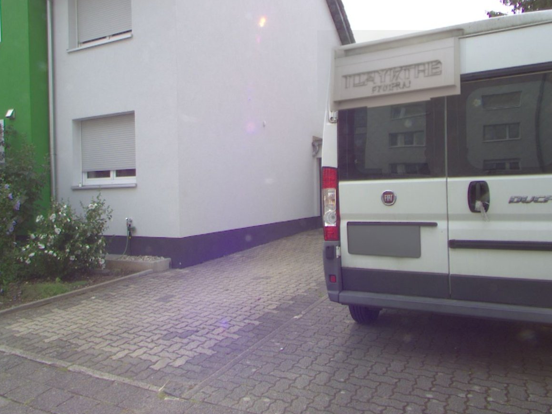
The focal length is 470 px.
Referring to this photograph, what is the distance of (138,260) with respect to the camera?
26.2ft

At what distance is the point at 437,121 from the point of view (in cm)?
362

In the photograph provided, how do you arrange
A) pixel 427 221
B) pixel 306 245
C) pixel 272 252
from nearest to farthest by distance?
pixel 427 221 < pixel 272 252 < pixel 306 245

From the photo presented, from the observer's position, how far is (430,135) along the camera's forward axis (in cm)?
364

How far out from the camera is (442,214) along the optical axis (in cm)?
368

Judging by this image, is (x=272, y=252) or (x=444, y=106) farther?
(x=272, y=252)

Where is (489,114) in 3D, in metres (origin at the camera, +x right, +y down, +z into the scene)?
(1.51, -0.64, 3.48)

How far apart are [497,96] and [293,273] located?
4.66m

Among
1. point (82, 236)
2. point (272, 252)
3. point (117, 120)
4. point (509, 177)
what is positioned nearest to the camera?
point (509, 177)

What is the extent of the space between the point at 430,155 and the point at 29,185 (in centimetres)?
649

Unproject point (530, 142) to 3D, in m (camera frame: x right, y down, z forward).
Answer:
(1.72, -0.43, 3.36)

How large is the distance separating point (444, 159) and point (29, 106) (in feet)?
26.6

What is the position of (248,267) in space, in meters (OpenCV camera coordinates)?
(-0.49, 1.00, 8.13)

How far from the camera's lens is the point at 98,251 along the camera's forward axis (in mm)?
7251

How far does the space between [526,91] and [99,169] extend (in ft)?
25.1

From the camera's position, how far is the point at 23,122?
885 centimetres

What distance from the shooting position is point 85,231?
23.1 ft

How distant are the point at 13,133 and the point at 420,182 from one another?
329 inches

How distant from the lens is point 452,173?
11.8 ft

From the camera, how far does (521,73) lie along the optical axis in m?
3.39

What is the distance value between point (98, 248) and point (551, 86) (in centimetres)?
626

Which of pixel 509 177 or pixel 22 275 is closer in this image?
pixel 509 177

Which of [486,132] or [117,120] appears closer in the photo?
[486,132]
